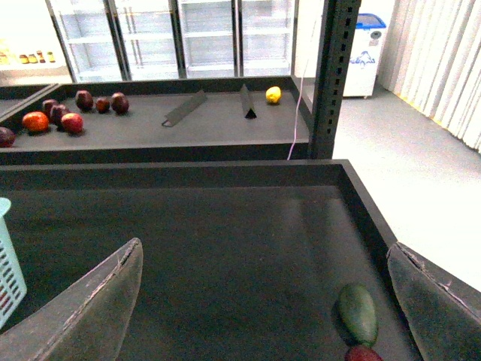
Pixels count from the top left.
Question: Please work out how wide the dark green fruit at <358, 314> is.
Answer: Around 5 centimeters across.

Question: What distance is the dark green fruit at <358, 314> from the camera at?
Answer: I'd estimate 46 centimeters.

